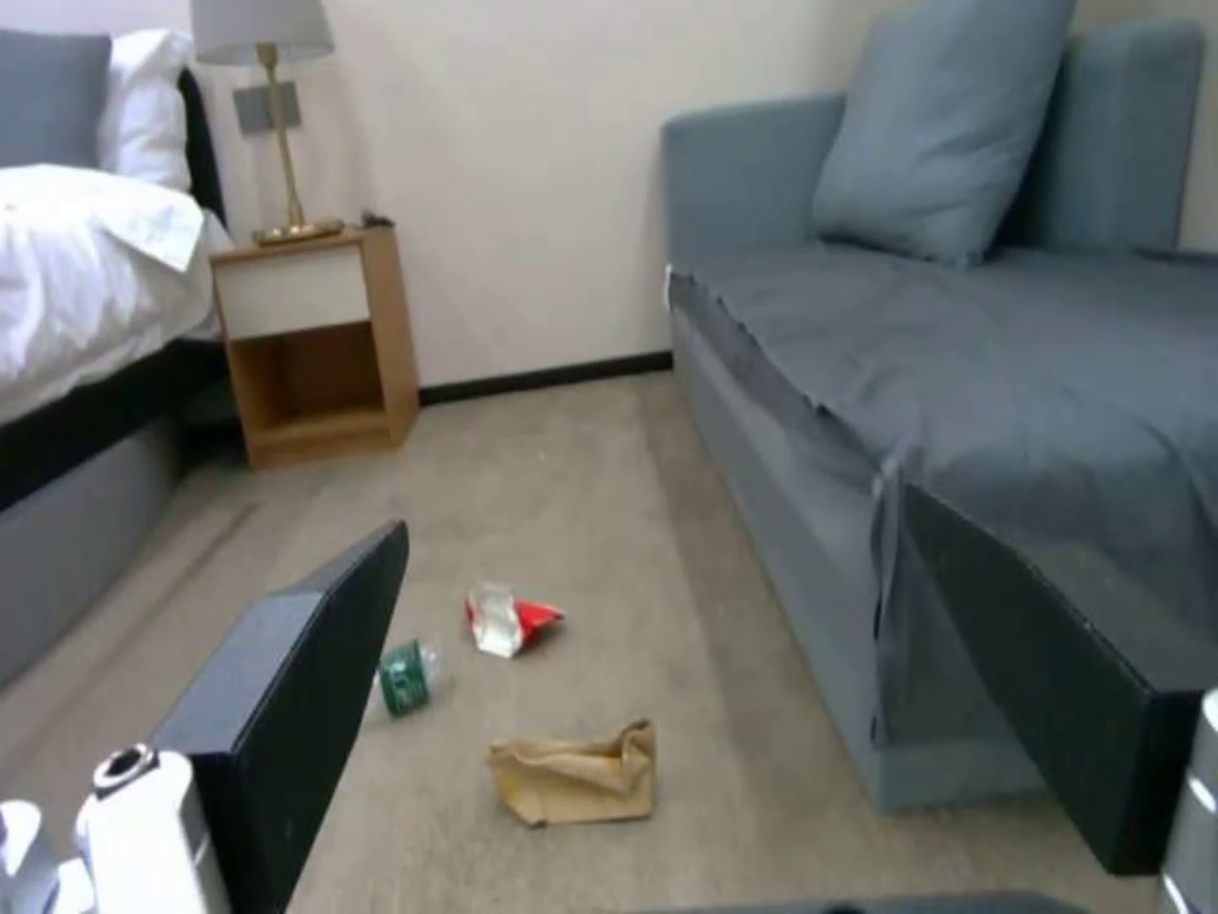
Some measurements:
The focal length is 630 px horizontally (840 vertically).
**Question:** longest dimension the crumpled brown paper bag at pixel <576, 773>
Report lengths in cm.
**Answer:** approx. 17.7 centimeters

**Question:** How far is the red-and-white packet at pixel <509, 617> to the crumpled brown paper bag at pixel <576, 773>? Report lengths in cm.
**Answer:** approx. 28.8 centimeters

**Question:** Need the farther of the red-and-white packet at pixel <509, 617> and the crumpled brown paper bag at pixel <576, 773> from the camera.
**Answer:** the red-and-white packet

